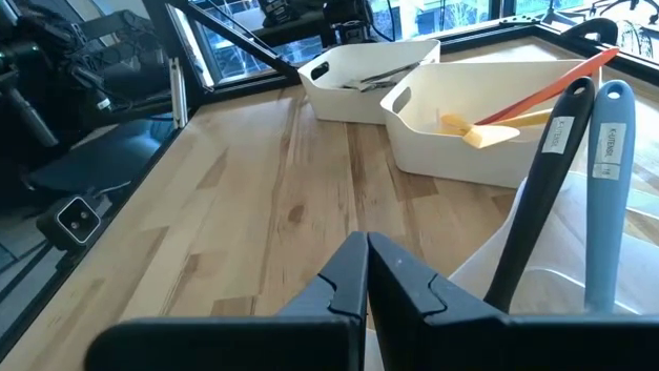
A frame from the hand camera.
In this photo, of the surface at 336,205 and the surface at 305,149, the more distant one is the surface at 305,149.
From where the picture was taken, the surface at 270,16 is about 59.9cm away.
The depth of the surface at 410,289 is 6.7cm.
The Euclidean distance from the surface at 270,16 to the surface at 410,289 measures 63.1cm.
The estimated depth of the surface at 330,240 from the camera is 32.8cm.
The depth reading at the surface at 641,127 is 36.4cm.
